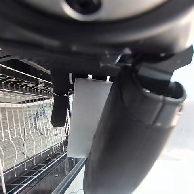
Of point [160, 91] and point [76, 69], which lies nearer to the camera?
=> Closer: point [160, 91]
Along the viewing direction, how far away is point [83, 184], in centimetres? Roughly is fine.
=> I'd estimate 9 centimetres.
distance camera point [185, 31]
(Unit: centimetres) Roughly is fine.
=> 5 centimetres.
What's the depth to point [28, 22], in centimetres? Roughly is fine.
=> 5 centimetres or so.
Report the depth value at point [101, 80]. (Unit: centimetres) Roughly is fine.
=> Point [101, 80] sits about 12 centimetres away.
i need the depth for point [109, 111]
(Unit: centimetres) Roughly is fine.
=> Close to 6 centimetres.
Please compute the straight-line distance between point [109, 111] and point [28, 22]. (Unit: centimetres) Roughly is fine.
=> 5 centimetres or so.
